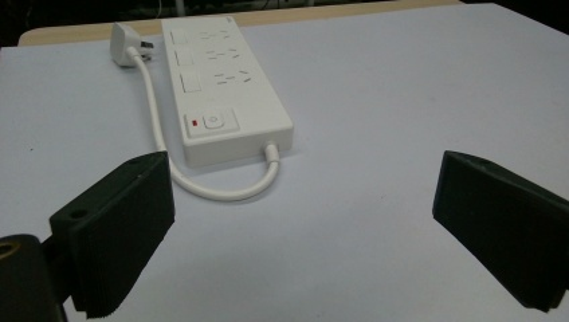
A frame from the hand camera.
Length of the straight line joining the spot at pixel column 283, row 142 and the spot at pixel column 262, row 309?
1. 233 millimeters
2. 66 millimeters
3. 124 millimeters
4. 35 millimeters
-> 3
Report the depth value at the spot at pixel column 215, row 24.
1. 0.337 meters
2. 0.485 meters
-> 1
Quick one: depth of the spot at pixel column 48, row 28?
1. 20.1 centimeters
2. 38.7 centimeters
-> 2
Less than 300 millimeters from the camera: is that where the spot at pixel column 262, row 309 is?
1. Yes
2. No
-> 1
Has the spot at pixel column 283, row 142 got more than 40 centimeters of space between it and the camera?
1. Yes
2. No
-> 2
